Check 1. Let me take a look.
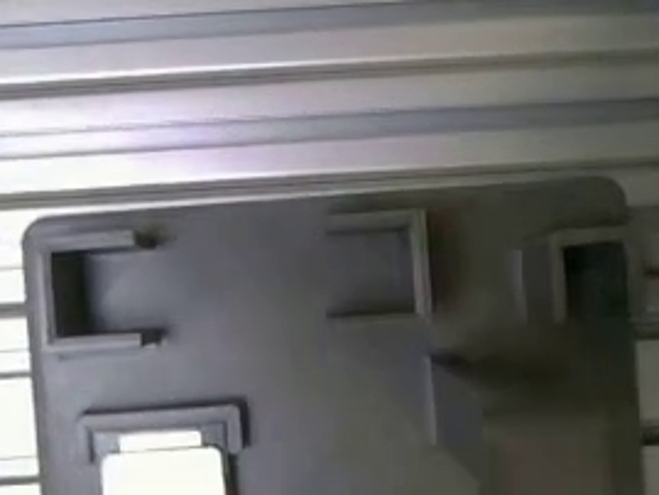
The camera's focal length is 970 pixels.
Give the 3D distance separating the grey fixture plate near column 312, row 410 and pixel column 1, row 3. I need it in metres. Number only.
0.19
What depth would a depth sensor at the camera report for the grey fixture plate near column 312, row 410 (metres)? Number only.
0.34
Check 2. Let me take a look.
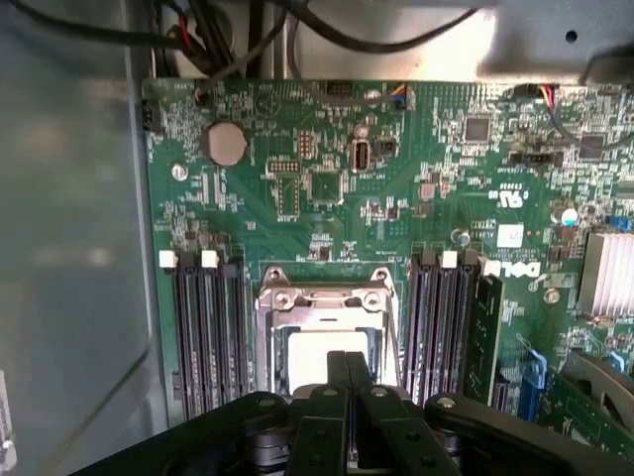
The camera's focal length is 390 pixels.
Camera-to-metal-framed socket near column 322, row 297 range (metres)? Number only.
0.20
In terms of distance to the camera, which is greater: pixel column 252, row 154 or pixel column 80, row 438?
pixel column 252, row 154
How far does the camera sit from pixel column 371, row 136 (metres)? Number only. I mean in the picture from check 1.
0.35
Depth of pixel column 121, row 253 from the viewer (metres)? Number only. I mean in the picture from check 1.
0.34
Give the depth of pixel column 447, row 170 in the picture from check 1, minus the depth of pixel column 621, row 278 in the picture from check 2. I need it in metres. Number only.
0.16
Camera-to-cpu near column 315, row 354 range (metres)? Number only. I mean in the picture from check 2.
0.21
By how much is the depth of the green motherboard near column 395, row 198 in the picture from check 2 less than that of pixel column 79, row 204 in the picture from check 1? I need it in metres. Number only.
0.15
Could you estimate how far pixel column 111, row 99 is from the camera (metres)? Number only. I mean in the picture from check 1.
0.35
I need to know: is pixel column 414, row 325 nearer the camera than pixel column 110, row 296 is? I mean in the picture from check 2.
no
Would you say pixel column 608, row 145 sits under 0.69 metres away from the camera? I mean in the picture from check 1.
yes
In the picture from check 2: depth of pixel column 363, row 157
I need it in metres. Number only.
0.18
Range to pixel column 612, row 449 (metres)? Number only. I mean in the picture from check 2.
0.16
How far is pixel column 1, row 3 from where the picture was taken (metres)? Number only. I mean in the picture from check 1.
0.35
